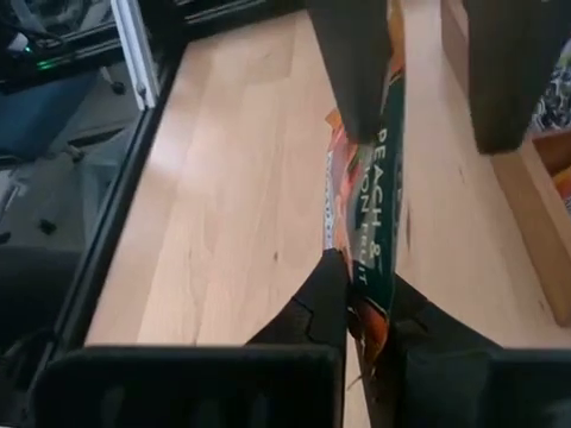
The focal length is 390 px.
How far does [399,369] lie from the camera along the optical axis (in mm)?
63

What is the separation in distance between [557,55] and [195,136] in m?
0.330

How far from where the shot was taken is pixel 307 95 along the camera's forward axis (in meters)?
0.347

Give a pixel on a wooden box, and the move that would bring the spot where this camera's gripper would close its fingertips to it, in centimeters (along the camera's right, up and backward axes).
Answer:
[537, 226], offset (11.0, 1.2, -7.9)

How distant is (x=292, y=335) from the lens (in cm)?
6.2

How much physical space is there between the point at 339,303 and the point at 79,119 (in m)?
1.598

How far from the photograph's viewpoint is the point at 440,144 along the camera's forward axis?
0.874ft

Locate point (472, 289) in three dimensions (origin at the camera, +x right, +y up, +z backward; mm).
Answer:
(105, -42, -208)

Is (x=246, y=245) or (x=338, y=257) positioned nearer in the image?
(x=338, y=257)

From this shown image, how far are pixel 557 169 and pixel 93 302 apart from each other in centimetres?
33.1

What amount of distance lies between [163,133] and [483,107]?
0.351m

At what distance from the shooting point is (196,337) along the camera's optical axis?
0.254m

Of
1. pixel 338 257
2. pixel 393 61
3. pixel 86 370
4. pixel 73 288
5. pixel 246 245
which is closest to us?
pixel 86 370

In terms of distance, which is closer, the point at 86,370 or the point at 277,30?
the point at 86,370

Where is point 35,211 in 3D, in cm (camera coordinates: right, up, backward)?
(-106.3, 1.3, -170.6)

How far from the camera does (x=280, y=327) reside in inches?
2.57

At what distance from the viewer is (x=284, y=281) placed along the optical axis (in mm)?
254

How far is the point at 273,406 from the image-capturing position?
35mm
